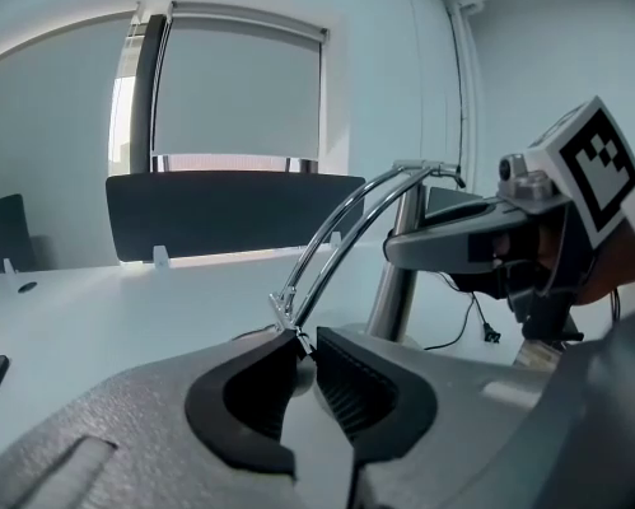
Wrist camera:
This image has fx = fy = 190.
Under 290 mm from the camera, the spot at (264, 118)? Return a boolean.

false

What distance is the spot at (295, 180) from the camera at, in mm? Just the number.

550

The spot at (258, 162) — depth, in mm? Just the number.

917

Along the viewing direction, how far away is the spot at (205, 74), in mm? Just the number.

489

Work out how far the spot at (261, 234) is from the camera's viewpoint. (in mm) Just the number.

565

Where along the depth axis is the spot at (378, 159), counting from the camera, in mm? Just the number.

769

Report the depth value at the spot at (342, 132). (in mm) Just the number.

681

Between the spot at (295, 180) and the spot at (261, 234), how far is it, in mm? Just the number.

197

